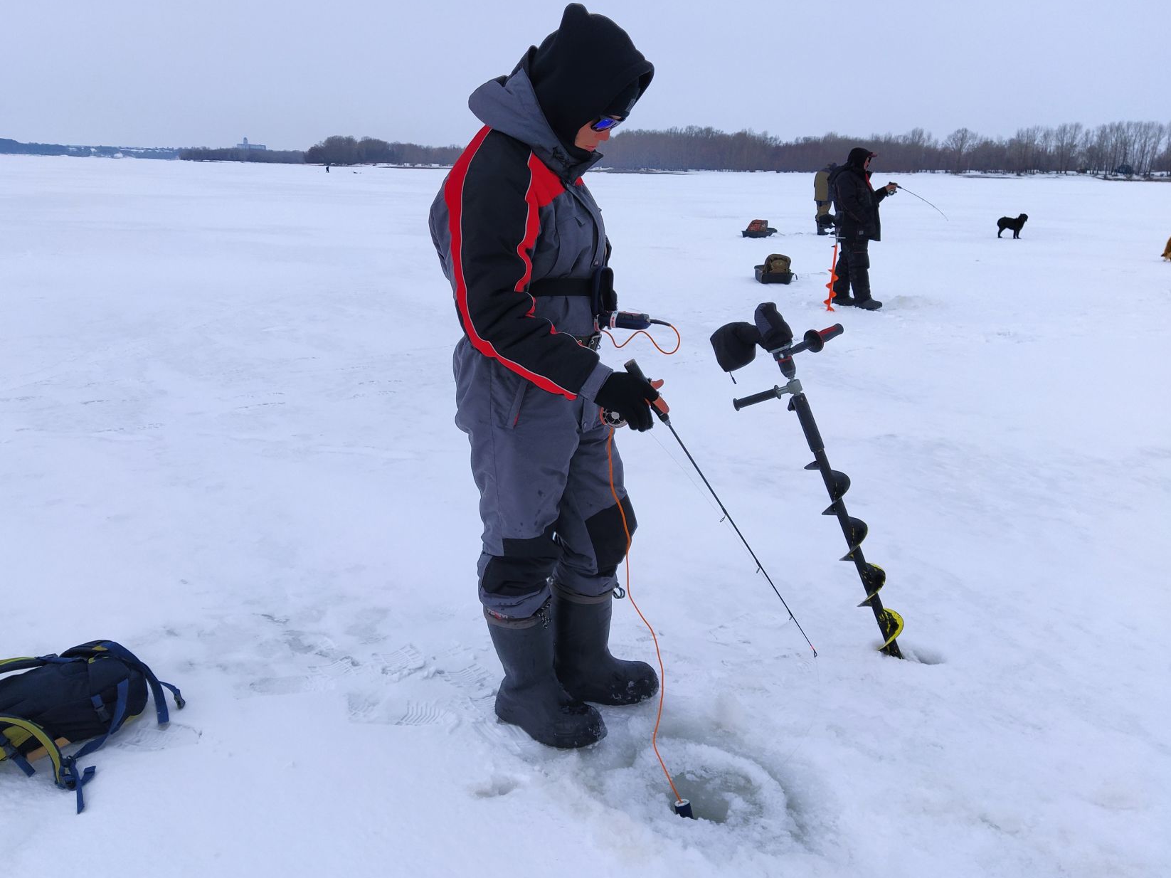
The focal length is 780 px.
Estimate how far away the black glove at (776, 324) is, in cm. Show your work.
Edge pixels: (763, 302), (780, 348)
True size ~ 13.9 cm
Apparent size = sqrt((780 - 763)**2 + (348 - 302)**2) = 49 px
Distance from the camera = focal length * true size / apparent size = 780 * 13.9 / 49 = 221.3 cm
